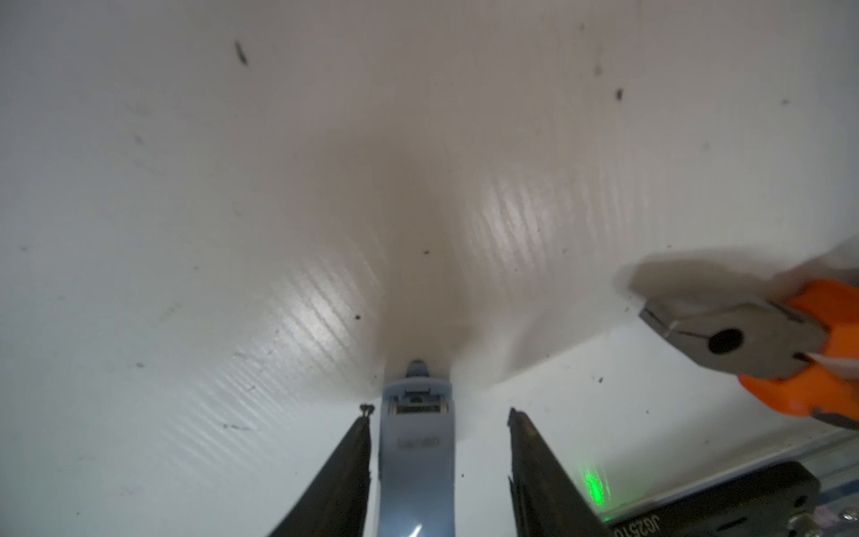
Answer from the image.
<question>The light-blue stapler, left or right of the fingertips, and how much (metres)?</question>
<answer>Left 0.006 m</answer>
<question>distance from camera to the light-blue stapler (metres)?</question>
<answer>0.087 m</answer>
